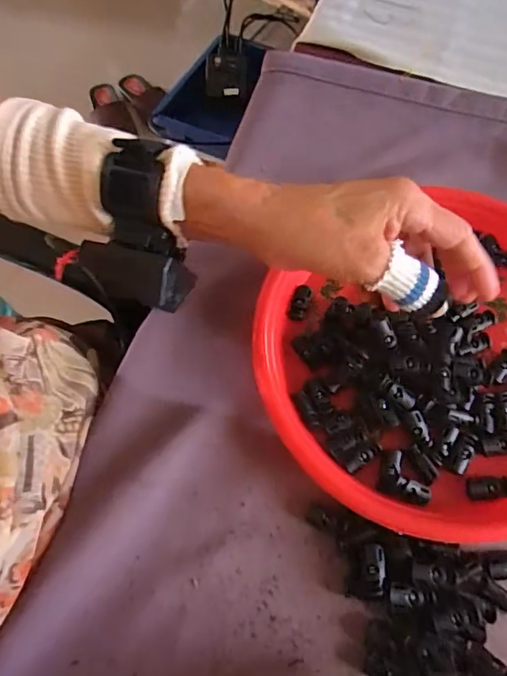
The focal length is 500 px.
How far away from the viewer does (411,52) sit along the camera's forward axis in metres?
0.498

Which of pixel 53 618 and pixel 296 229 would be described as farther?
pixel 53 618

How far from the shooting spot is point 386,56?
494mm

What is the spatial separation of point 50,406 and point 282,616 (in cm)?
19.8

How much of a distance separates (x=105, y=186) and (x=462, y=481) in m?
0.288

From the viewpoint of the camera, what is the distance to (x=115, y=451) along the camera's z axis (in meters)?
0.354

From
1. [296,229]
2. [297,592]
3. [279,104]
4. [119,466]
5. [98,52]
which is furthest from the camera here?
[98,52]

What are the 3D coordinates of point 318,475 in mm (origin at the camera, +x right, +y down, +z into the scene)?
(42, 85, 316)

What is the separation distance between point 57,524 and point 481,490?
0.882 feet

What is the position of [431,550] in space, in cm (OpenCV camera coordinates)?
(11.0, 12.9, 30.7)

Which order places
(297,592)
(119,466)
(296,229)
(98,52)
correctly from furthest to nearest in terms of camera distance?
1. (98,52)
2. (119,466)
3. (297,592)
4. (296,229)

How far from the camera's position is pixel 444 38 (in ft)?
1.660

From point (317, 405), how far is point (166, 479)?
11.2cm

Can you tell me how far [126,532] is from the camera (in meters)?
0.336

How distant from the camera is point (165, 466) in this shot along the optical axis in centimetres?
34.6

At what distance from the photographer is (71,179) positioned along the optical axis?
0.978 feet

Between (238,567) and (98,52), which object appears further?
(98,52)

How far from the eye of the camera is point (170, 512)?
340 mm

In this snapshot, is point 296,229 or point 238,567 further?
point 238,567

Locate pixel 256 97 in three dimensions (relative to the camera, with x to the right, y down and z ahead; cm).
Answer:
(0.4, -25.2, 51.0)

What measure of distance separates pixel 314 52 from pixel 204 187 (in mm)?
337

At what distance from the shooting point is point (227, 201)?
10.38 inches

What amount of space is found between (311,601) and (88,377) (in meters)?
0.216
